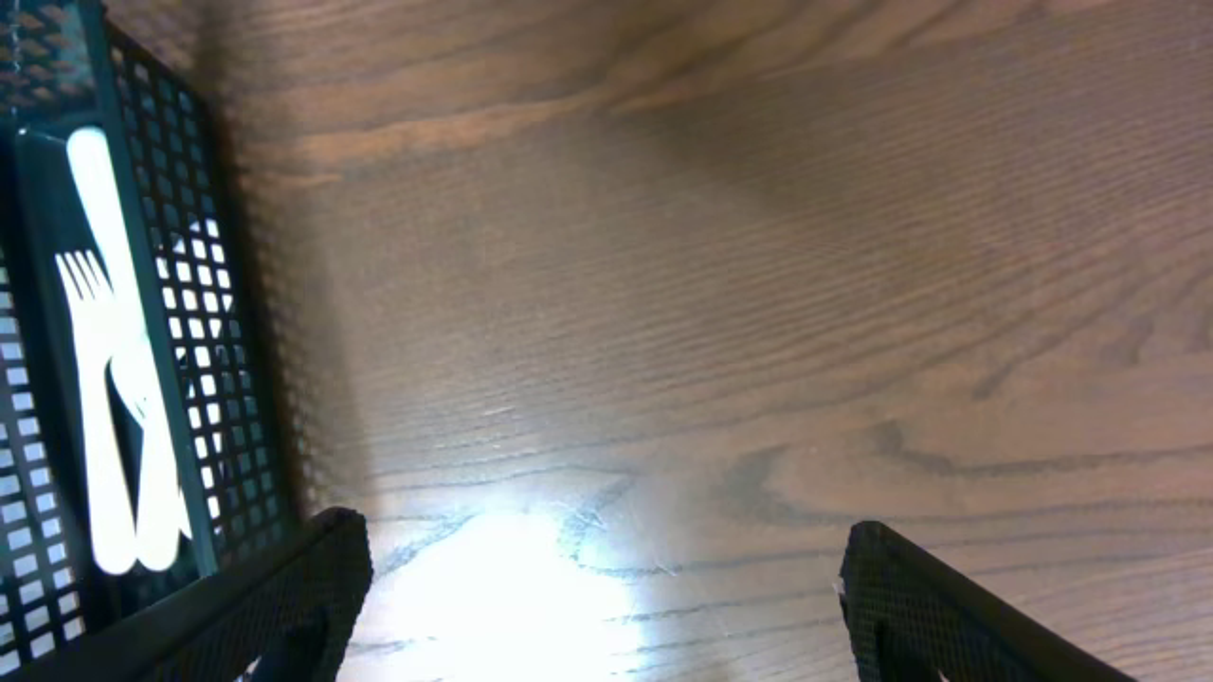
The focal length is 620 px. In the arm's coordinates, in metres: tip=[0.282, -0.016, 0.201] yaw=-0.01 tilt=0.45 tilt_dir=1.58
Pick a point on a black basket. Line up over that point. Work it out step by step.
Black basket: pixel (61, 50)
Going straight down, the gripper lands at: (606, 419)
Gap right in the image ≈ -0.238 m
Gap up in the image ≈ 0.164 m
Image right, in the arm's axes = (cos(yaw), sin(yaw)) = (cos(-0.01), sin(-0.01)) = (1.000, -0.010)
Image up, in the arm's axes = (-sin(yaw), cos(yaw)) = (0.010, 1.000)
Move = gap right * image right + gap up * image up = -0.238 * (1.000, -0.010) + 0.164 * (0.010, 1.000) = (-0.236, 0.166) m
Goal = tip + move = (0.282, -0.016) + (-0.236, 0.166) = (0.046, 0.150) m
Length of the move = sqrt((-0.236)^2 + 0.166^2) = 0.289 m
Lined up before the move (within 0.02 m)? 0.289 >= 0.02, so no
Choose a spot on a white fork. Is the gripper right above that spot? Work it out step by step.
White fork: pixel (86, 285)
Going straight down, the gripper lands at: (606, 419)
Gap right in the image ≈ -0.256 m
Gap up in the image ≈ 0.064 m
Image right, in the arm's axes = (cos(yaw), sin(yaw)) = (cos(-0.01), sin(-0.01)) = (1.000, -0.010)
Image up, in the arm's axes = (-sin(yaw), cos(yaw)) = (0.010, 1.000)
Move = gap right * image right + gap up * image up = -0.256 * (1.000, -0.010) + 0.064 * (0.010, 1.000) = (-0.255, 0.067) m
Goal = tip + move = (0.282, -0.016) + (-0.255, 0.067) = (0.027, 0.051) m
Length of the move = sqrt((-0.255)^2 + 0.067^2) = 0.264 m
Lined up (within 0.02 m)? 0.264 >= 0.02, so no
